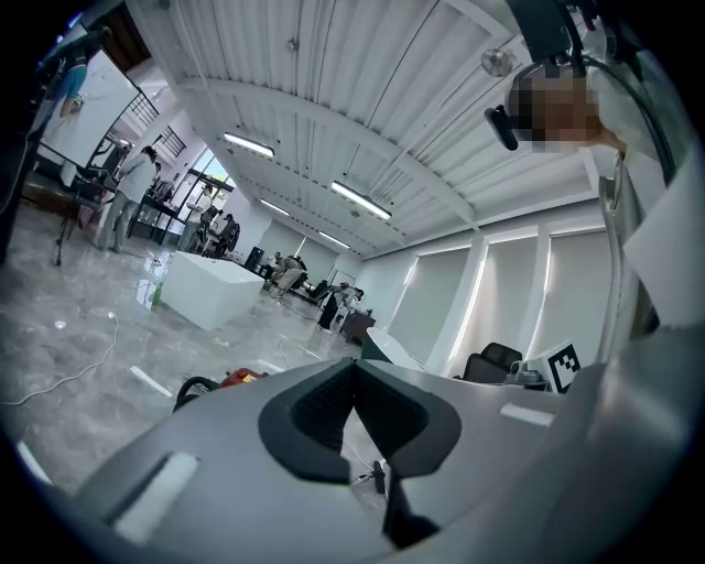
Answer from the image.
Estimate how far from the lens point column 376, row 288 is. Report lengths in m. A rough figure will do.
4.9 m.
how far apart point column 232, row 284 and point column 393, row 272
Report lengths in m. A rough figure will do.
3.8 m.
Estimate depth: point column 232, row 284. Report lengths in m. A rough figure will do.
1.5 m.
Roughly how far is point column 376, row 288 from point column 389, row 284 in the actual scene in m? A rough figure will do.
0.7 m.
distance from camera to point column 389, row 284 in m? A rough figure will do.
4.3 m.
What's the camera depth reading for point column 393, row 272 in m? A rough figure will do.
4.4 m.
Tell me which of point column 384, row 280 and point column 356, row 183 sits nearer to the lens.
Point column 356, row 183.
